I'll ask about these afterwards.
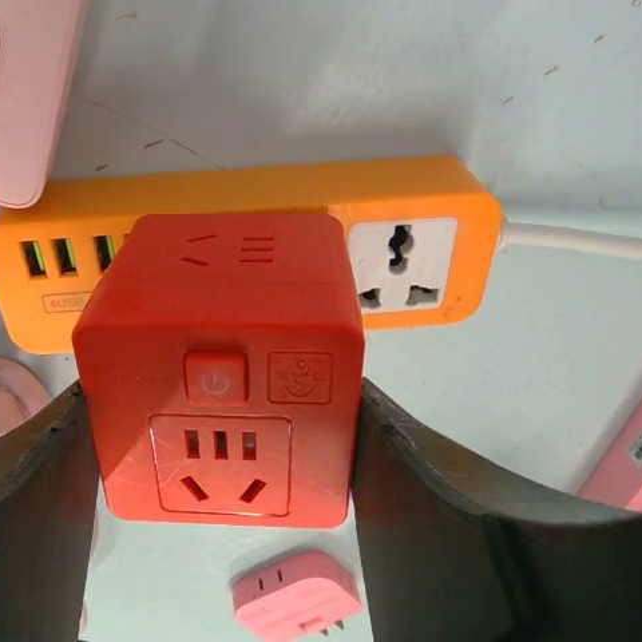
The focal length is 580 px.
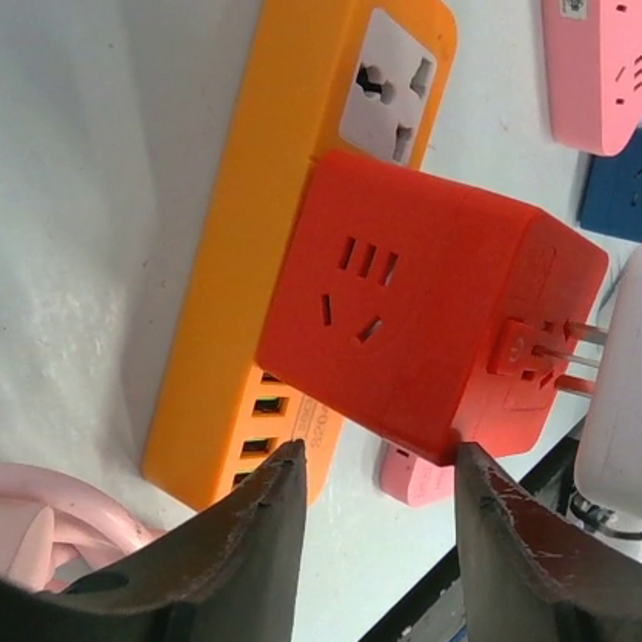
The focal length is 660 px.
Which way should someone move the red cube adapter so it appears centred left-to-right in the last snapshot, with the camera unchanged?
Left
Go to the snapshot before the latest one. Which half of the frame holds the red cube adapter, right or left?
Left
